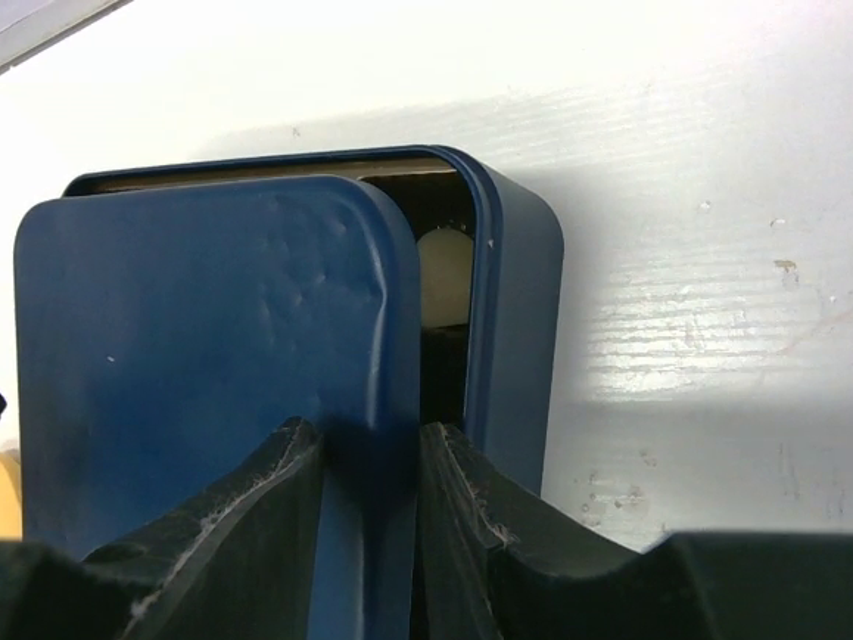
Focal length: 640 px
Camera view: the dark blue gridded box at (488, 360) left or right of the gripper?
To line up with the dark blue gridded box at (488, 360), the gripper must shift right.
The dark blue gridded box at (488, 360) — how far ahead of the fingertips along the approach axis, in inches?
Along where the gripper points, the separation between its tips and the dark blue gridded box at (488, 360) is 0.7 inches.
